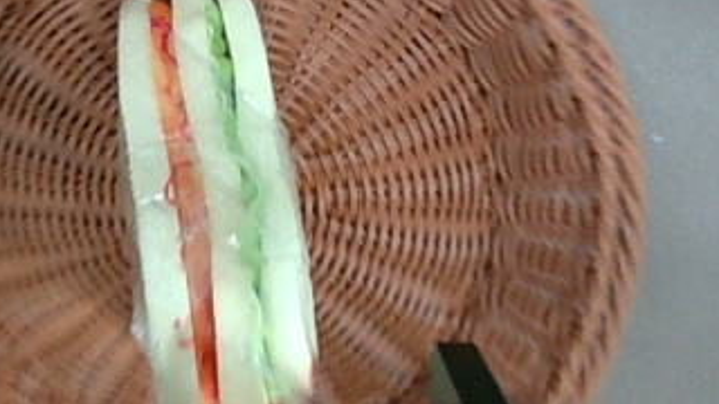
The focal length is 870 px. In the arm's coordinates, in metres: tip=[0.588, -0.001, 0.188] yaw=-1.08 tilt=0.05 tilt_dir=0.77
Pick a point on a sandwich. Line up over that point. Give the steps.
Sandwich: at (207, 214)
Spot straight below the gripper: (208, 217)
Offset right in the picture ≈ 0.000 m
Offset up in the picture ≈ 0.000 m
Picture right, in the arm's axes = (cos(yaw), sin(yaw)) = (cos(-1.08), sin(-1.08)) = (0.471, -0.882)
Picture up, in the arm's axes = (-sin(yaw), cos(yaw)) = (0.882, 0.471)
Move = offset right × picture right + offset up × picture up = 0.000 × (0.471, -0.882) + 0.000 × (0.882, 0.471) = (0.000, 0.000) m
Target = tip + move = (0.588, -0.001) + (0.000, 0.000) = (0.588, -0.001) m
Length of the move = √(0.000² + 0.000²) = 0.000 m
Lined up before moving (within 0.02 m)? 0.000 < 0.02, so yes
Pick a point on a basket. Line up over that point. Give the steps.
Basket: at (466, 66)
Spot straight below the gripper: (208, 217)
Offset right in the picture ≈ 0.096 m
Offset up in the picture ≈ 0.036 m
Picture right, in the arm's axes = (cos(yaw), sin(yaw)) = (cos(-1.08), sin(-1.08)) = (0.471, -0.882)
Picture up, in the arm's axes = (-sin(yaw), cos(yaw)) = (0.882, 0.471)
Move = offset right × picture right + offset up × picture up = 0.096 × (0.471, -0.882) + 0.036 × (0.882, 0.471) = (0.077, -0.068) m
Target = tip + move = (0.588, -0.001) + (0.077, -0.068) = (0.665, -0.069) m
Length of the move = √(0.077² + (-0.068)²) = 0.103 m
Lined up before moving (within 0.02 m)? 0.103 ≥ 0.02, so no
